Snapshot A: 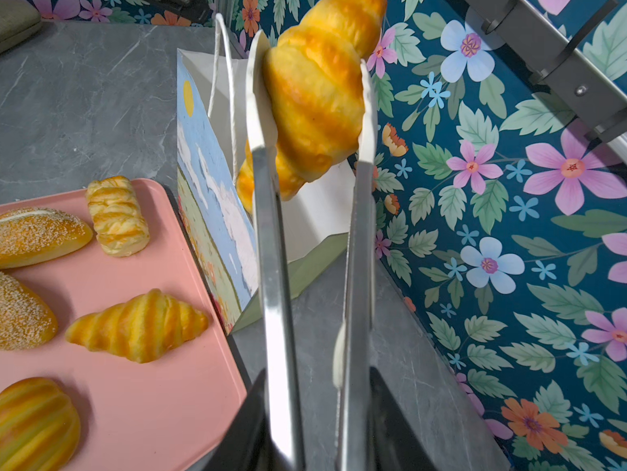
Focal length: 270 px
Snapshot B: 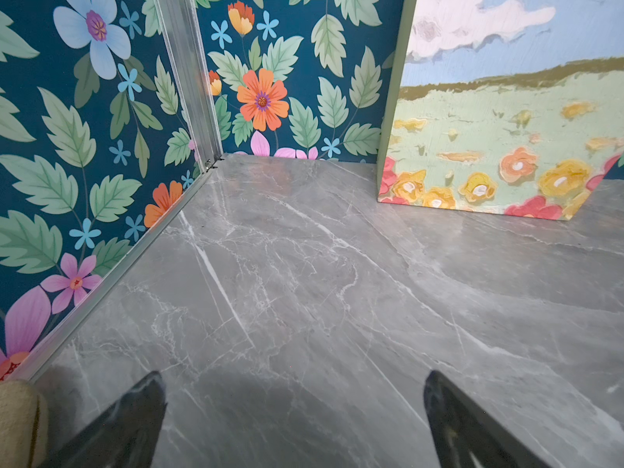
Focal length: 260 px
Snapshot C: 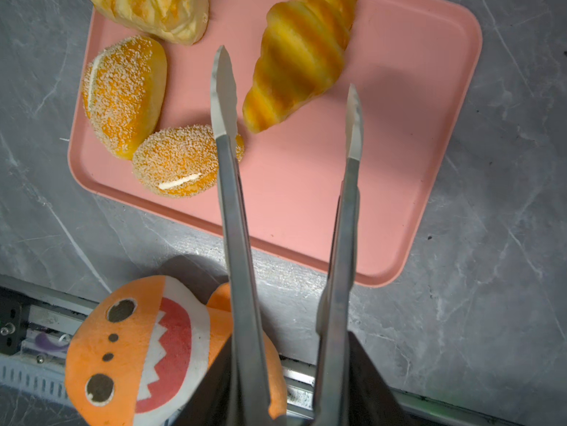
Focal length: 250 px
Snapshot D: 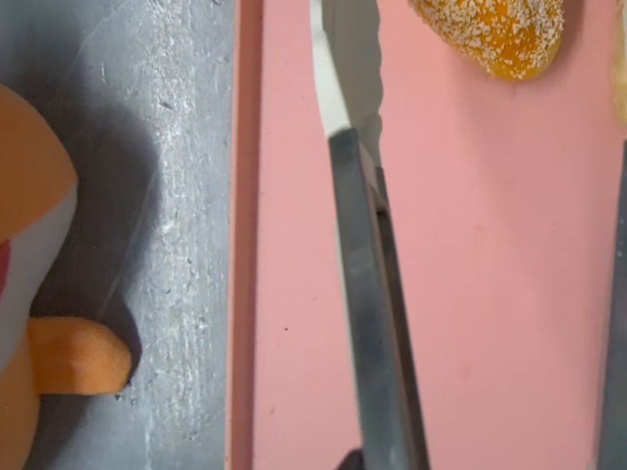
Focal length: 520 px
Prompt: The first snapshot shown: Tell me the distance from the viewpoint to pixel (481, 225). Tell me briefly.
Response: 42.0 cm from the camera.

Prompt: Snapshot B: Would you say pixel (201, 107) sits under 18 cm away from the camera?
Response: No.

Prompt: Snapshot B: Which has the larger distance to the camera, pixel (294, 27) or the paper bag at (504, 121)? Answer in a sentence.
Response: Pixel (294, 27) is more distant.

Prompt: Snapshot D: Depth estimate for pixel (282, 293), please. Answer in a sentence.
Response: I'd say 26.5 cm.

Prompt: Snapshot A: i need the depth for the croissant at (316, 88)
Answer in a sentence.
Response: It's about 14.2 cm away.

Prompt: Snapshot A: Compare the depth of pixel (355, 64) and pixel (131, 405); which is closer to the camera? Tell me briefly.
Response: Going with pixel (355, 64).

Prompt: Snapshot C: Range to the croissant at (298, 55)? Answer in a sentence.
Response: That's 20.4 cm.

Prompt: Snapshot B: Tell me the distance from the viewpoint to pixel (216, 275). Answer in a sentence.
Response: It's roughly 24.9 cm from the lens.

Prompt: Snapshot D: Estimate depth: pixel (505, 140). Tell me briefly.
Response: About 23.6 cm from the camera.

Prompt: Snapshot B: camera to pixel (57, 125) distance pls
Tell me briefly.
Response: Somewhere near 24.6 cm.

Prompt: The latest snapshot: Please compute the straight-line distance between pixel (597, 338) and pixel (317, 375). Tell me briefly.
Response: 13.7 cm or so.

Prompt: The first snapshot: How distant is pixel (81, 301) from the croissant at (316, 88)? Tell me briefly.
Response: Looks like 40.1 cm.

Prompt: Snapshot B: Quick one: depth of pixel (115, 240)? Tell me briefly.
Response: Roughly 32.1 cm from the viewpoint.

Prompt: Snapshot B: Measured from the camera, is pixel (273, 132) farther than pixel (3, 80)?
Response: Yes.

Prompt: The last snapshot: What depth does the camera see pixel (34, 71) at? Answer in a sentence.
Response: Pixel (34, 71) sits about 27.2 cm away.

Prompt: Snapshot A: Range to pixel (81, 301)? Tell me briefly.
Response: 35.9 cm or so.

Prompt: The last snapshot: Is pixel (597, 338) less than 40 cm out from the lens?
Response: Yes.

